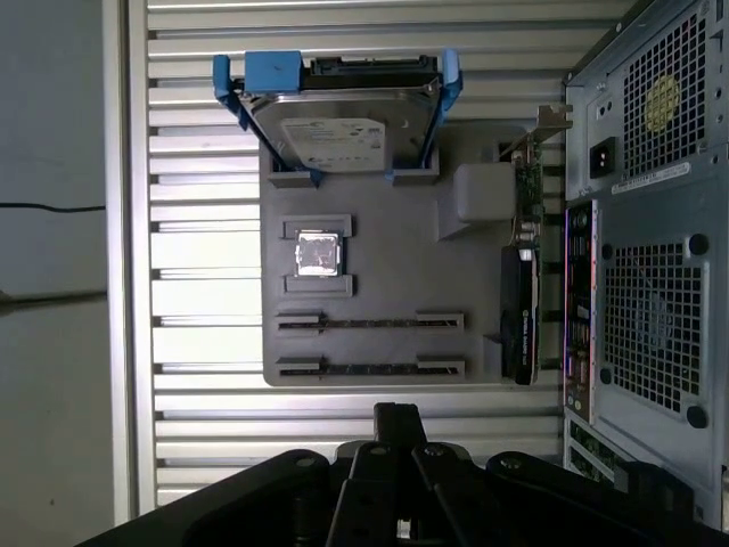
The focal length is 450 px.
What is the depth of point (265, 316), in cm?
36.2
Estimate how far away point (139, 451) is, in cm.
37.5
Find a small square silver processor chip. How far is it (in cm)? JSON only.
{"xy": [317, 247], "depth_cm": 34.9}
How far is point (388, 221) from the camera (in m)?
0.36
